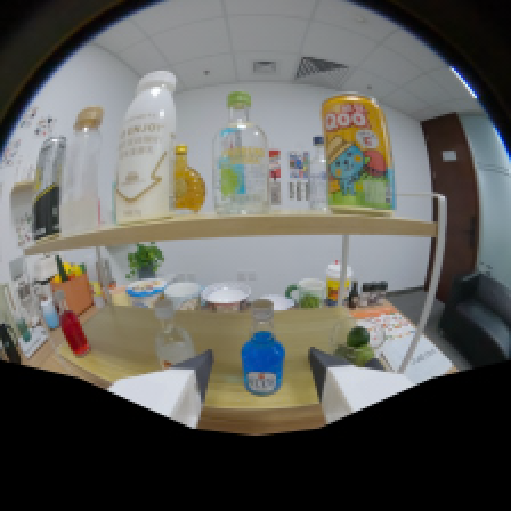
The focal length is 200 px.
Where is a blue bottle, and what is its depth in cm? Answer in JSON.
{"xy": [263, 366], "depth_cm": 15.3}
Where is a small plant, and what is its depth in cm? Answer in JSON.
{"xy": [142, 261], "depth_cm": 126.0}
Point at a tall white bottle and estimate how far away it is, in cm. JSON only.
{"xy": [144, 149], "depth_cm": 11.2}
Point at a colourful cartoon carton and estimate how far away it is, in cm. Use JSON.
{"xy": [357, 151], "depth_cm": 10.4}
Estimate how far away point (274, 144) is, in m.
1.75
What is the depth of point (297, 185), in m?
1.84
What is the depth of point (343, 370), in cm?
8.4
